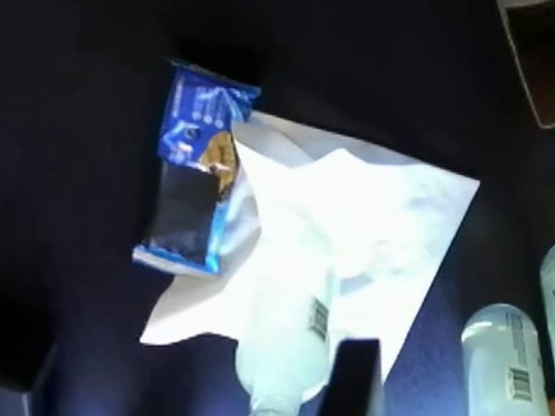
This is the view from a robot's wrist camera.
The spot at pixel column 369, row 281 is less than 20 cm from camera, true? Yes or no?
No.
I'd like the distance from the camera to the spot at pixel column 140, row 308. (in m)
0.606 m.
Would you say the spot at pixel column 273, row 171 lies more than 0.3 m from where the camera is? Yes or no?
Yes.
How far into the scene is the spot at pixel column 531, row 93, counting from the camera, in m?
0.385 m.
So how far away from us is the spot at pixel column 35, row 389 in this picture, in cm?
59.5 cm.
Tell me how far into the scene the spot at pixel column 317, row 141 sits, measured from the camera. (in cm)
52.1 cm.
